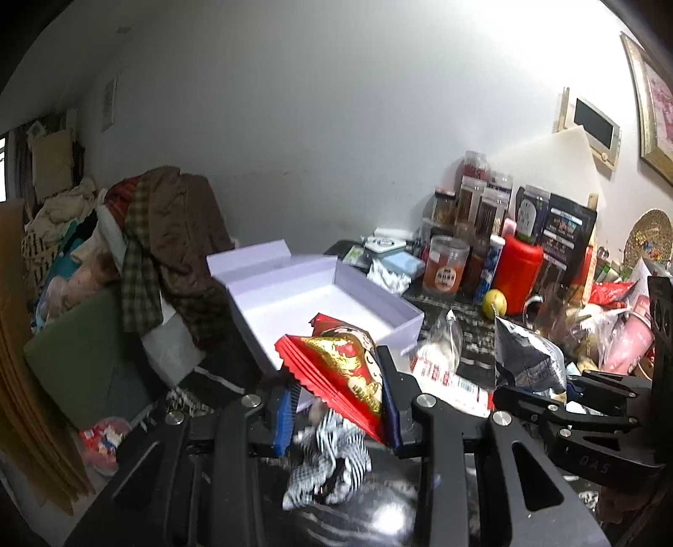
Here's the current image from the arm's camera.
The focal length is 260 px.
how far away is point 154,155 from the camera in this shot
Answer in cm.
94.5
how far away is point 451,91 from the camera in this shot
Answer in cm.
47.6
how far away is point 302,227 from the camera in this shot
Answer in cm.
83.0
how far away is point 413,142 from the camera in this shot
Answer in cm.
58.7
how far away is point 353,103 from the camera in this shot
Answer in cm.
58.9
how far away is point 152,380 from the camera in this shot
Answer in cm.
86.5
